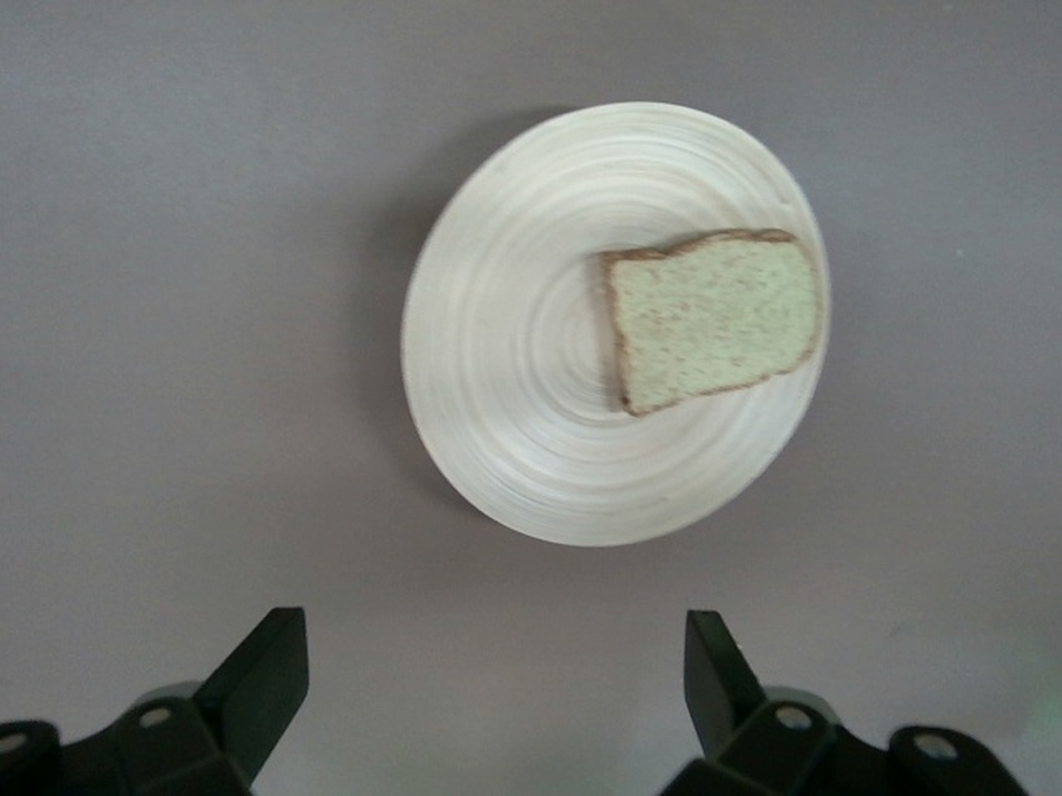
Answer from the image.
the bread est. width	5.6 inches.
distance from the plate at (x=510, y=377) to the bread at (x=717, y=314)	5.9 inches.
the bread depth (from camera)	17.3 inches.
